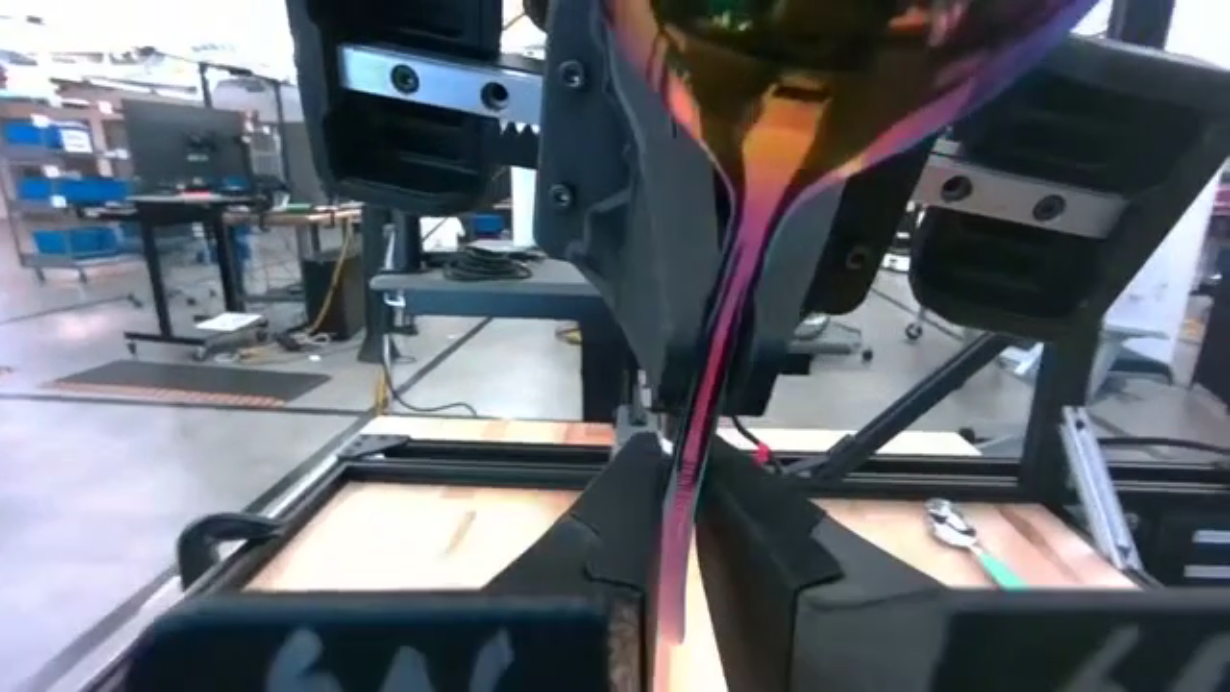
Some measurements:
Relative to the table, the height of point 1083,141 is 0.345 m.
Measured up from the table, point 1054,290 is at 0.311 m.
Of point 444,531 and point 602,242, point 444,531 is lower.
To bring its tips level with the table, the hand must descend 0.292 m.
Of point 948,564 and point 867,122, point 948,564 is lower.
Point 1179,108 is 0.352 m above the table.
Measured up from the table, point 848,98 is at 0.350 m.
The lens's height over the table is 0.347 m.
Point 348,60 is 0.361 m above the table.
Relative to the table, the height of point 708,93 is 0.351 m.
